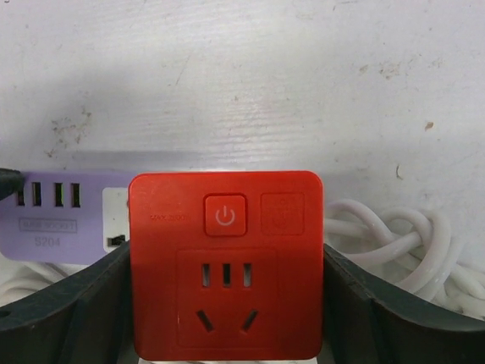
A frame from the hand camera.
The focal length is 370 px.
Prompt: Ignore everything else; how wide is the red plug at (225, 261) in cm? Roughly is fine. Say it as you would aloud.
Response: six centimetres

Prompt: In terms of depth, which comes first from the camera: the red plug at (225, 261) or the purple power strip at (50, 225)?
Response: the red plug

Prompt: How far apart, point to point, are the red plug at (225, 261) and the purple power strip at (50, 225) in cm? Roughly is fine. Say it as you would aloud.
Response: twelve centimetres

